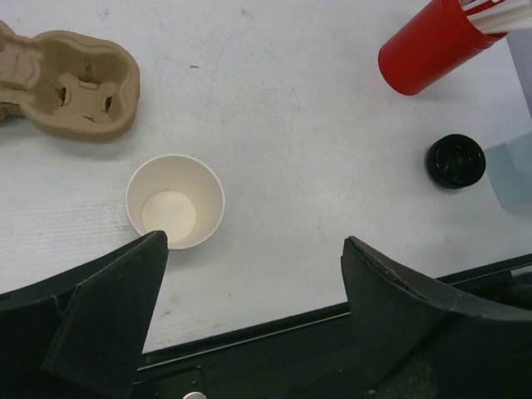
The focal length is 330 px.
How far should the end effector advance along its axis to be level with the tan cup seen at column 175, row 202 (cm)? Format: JSON
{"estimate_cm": 16.8}
What is the separation between the fingertips and the brown moulded cup carrier seen at column 76, row 83 (cm)? Format: JSON
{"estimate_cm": 32.5}
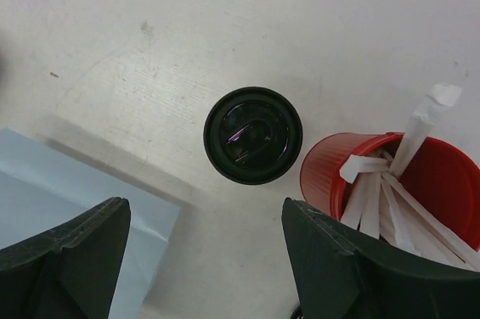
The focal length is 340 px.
How far should the end effector advance along its axis to be level with the red cup seen at column 325, row 172 (cm)? Format: JSON
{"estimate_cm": 8.9}
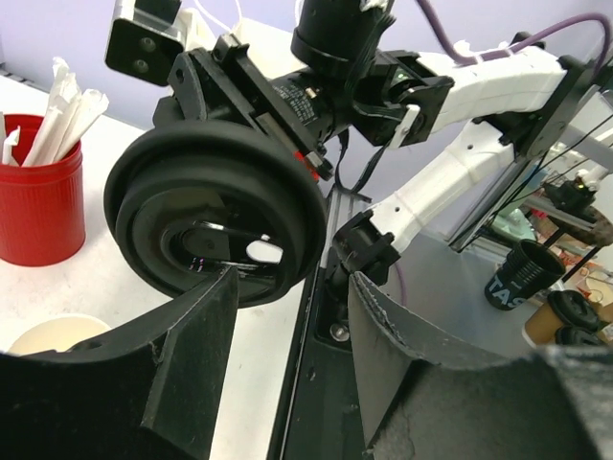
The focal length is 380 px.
How far should the end effector advance along its axis to be level with the lid seen at column 215, row 206 (cm)? Format: JSON
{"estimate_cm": 1.4}
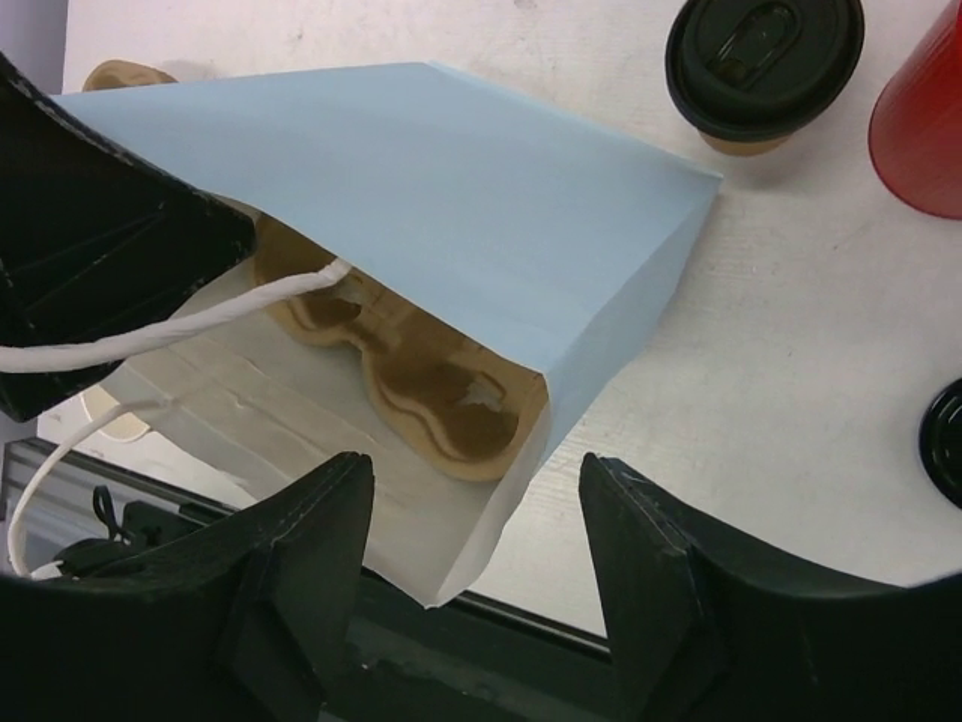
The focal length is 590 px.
How far should the end effector advance along its axis to be level with the tall red cup seen at column 925, row 122 (cm)? Format: JSON
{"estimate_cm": 17.9}
